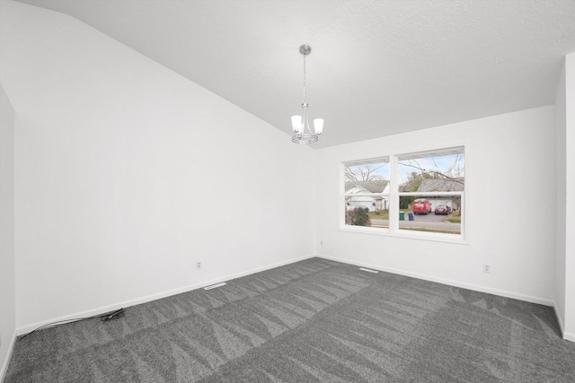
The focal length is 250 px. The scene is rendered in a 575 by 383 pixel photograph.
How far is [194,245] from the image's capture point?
362cm

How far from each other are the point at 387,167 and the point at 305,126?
5.69 feet

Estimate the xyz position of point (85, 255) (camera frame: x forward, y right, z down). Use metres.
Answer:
(2.76, -2.24, 0.71)

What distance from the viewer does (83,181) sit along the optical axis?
276 cm

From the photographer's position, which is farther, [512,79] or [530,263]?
[530,263]

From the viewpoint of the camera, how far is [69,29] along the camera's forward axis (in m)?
2.73

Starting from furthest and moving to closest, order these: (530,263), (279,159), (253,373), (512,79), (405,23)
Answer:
1. (279,159)
2. (530,263)
3. (512,79)
4. (405,23)
5. (253,373)

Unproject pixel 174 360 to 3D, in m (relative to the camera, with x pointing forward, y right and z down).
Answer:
(2.00, -0.91, 1.36)

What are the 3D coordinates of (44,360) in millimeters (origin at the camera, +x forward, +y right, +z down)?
(2010, -1970, 1369)

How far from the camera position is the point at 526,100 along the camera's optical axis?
9.57 feet

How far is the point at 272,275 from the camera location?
13.7ft

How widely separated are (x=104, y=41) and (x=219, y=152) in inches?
73.8

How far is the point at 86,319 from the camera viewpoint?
8.79 feet

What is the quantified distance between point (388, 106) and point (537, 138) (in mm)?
1793

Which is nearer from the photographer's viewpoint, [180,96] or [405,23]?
[405,23]

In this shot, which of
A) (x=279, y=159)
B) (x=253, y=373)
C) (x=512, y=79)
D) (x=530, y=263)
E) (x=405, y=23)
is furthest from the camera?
(x=279, y=159)

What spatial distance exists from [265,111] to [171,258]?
107 inches

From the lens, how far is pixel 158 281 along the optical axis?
10.8ft

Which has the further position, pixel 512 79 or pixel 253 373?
pixel 512 79

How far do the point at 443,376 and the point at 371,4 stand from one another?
2968mm

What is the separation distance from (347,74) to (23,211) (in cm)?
374

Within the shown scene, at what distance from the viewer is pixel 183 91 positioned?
3572 millimetres

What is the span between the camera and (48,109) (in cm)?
259
